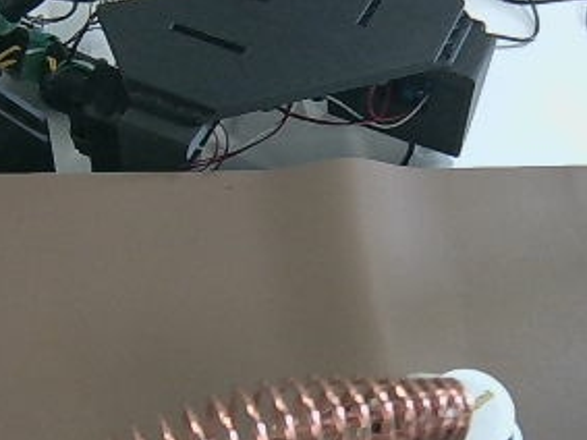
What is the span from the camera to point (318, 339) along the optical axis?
1.821 feet

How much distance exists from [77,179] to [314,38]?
0.190 m

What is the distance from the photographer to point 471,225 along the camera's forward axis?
0.612 m

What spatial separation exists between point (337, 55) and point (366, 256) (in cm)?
15.0

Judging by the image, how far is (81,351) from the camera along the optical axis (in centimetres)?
53.3

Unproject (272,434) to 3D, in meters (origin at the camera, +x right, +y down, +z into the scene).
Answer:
(-0.004, 0.041, 0.181)

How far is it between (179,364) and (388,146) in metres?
0.297

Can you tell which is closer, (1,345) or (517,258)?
(1,345)

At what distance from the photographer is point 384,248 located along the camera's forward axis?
59.5 cm

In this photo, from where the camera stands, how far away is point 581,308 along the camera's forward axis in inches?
23.08

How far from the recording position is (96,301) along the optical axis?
552mm

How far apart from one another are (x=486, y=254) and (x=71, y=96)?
12.34 inches

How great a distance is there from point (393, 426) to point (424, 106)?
0.535 m

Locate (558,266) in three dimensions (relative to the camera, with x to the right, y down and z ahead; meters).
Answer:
(0.164, 0.029, 0.602)

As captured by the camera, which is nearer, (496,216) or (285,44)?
(496,216)

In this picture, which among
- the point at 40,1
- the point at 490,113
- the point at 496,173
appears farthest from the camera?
the point at 490,113

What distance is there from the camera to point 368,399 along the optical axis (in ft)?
0.623

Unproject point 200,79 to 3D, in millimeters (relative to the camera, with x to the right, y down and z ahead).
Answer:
(-61, -90, 636)

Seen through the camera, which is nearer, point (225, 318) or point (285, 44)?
point (225, 318)

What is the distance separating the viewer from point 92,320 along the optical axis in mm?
545

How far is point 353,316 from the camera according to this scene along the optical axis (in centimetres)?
56.6

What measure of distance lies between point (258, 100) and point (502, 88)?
286 mm

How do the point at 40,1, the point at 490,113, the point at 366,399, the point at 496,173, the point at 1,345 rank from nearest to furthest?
the point at 366,399, the point at 1,345, the point at 496,173, the point at 40,1, the point at 490,113
